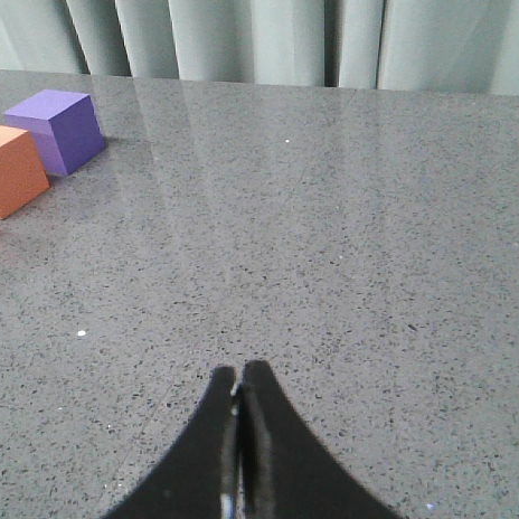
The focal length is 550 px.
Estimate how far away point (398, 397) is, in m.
0.300
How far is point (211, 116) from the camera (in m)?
0.614
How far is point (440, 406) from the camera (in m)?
0.292
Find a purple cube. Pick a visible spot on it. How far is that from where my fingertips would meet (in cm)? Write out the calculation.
Where the fingertips would meet: at (253, 406), depth: about 11.7 cm
Purple cube: at (59, 118), depth: about 51.8 cm
Forward = object depth - fingertip depth = 51.8 - 11.7 = 40.1 cm
Right of the fingertips: about -17.1 cm
Down from the fingertips: about -16.1 cm
Straight-line distance = sqrt(forward^2 + right^2 + down^2) = sqrt(40.1^2 + (-17.1)^2 + (-16.1)^2) = 46.5 cm
